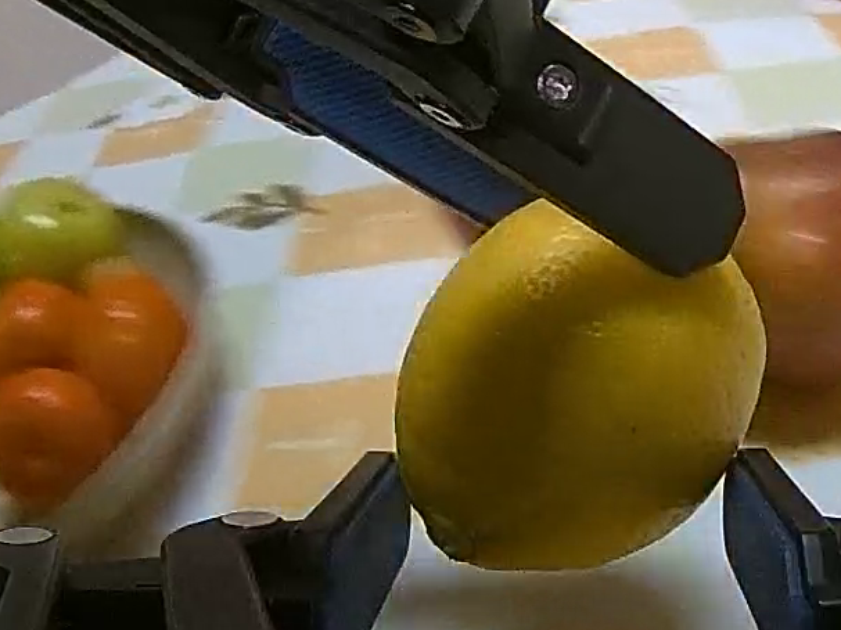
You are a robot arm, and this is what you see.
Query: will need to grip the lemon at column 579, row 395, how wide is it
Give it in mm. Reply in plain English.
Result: Just about 46 mm.
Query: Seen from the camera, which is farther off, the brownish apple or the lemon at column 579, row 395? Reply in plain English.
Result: Probably the brownish apple.
